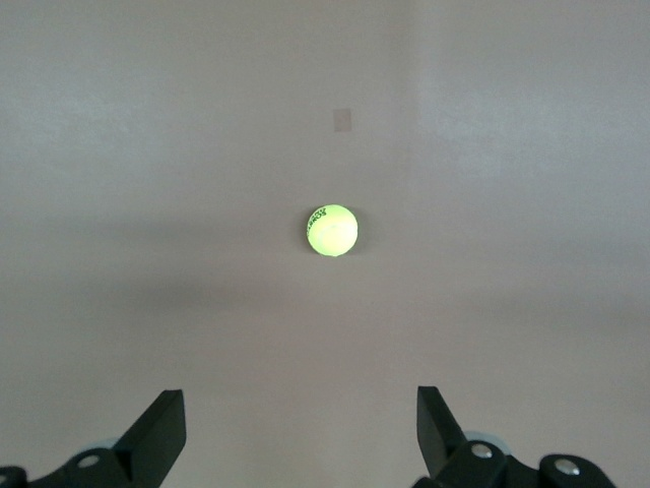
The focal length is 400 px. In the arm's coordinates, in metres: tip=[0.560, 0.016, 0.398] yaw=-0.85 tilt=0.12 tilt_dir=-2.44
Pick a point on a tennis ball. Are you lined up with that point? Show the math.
Tennis ball: at (332, 223)
Where the gripper would land: (320, 241)
Offset right in the image ≈ 0.015 m
Offset up in the image ≈ 0.024 m
Image right, in the arm's axes = (cos(yaw), sin(yaw)) = (cos(-0.85), sin(-0.85)) = (0.660, -0.751)
Image up, in the arm's axes = (-sin(yaw), cos(yaw)) = (0.751, 0.660)
Move = offset right × image right + offset up × image up = 0.015 × (0.660, -0.751) + 0.024 × (0.751, 0.660) = (0.028, 0.005) m
Goal = tip + move = (0.560, 0.016) + (0.028, 0.005) = (0.588, 0.021) m
Distance to move = √(0.028² + 0.005²) = 0.028 m
Lined up (within 0.02 m)? 0.028 ≥ 0.02, so no
